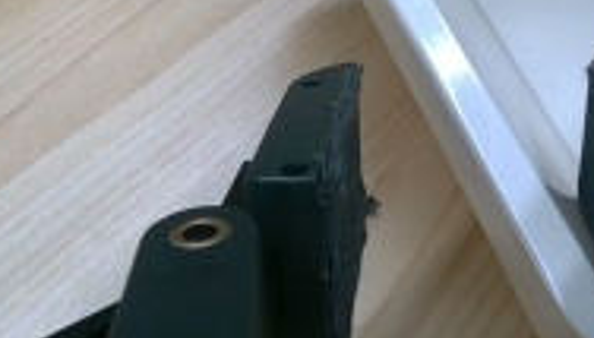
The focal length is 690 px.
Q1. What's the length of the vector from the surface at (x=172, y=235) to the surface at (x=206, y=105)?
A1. about 84 mm

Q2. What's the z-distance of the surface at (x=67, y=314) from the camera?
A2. about 139 mm

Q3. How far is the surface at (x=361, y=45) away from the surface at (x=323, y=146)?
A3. about 87 mm

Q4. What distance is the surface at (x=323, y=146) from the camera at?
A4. about 85 mm

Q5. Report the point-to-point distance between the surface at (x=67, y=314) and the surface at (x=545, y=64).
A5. about 118 mm

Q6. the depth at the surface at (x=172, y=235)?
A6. about 79 mm

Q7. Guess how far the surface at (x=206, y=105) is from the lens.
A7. about 160 mm

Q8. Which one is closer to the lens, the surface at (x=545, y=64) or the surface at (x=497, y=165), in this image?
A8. the surface at (x=497, y=165)

